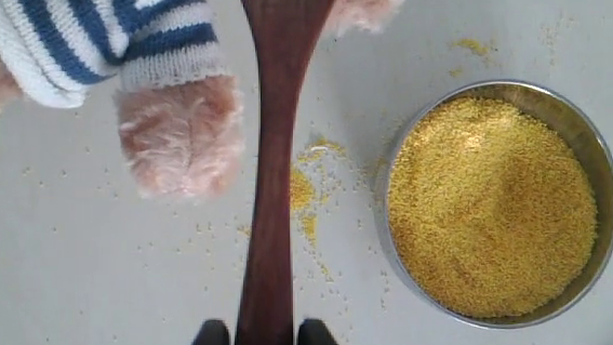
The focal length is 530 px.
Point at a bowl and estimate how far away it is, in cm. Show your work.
Pixel: (542, 104)
Edges: (494, 80), (494, 328)
Apparent size = 328 - 80 = 248 px
Actual size ≈ 14.0 cm
Depth = focal length * actual size / apparent size = 530 * 14.0 / 248 = 29.9 cm
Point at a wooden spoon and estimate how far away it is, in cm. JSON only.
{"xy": [287, 12], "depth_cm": 11.6}
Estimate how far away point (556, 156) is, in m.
0.328
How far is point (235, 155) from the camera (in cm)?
20.6
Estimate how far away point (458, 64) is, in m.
0.368
